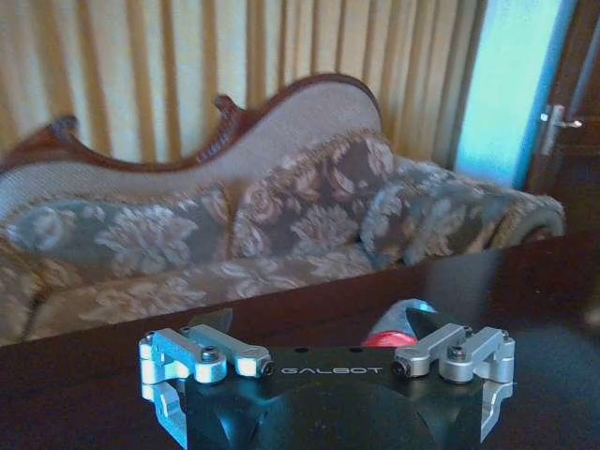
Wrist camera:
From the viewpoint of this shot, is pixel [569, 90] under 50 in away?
nope
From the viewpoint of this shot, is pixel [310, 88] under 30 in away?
nope
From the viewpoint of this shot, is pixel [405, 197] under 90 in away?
yep
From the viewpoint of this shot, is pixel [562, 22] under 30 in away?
nope
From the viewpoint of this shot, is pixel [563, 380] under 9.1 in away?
nope
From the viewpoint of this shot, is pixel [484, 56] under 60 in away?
nope
